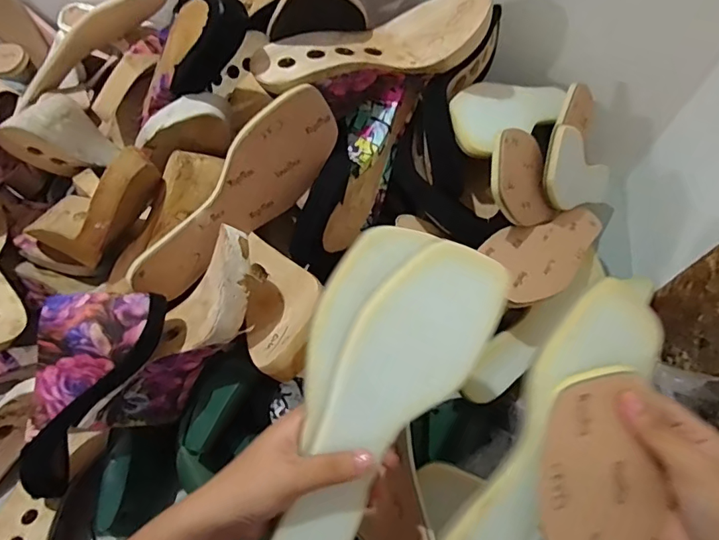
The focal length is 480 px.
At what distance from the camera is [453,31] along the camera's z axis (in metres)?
0.48

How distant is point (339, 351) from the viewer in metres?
0.30

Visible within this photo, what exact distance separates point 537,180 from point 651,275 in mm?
254

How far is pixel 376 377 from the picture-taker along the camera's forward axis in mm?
308

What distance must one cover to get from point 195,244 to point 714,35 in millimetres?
624

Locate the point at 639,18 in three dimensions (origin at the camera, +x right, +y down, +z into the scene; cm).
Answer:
(33.4, -29.8, 60.4)

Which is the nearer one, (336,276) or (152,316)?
(336,276)

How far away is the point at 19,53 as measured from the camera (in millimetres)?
714

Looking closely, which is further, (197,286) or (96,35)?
(96,35)

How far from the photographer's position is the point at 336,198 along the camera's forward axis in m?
0.45

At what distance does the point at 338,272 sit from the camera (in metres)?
0.33

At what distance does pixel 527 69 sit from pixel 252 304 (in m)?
0.44

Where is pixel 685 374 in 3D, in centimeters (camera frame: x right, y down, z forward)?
(28.2, 9.2, 41.9)

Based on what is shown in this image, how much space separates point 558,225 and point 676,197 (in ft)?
0.61

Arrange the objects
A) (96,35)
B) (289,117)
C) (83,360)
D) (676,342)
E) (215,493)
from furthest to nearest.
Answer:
(96,35), (676,342), (289,117), (83,360), (215,493)

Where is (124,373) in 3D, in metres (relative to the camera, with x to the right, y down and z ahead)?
(-0.200, 0.089, 0.398)

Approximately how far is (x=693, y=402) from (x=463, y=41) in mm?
412

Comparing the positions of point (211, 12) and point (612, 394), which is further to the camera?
point (211, 12)

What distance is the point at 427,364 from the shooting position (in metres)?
0.31

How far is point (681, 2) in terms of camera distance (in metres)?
0.58

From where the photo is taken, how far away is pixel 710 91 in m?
0.59

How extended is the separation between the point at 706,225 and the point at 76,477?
0.74 m

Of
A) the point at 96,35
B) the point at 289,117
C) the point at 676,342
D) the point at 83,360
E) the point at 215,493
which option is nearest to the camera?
the point at 215,493
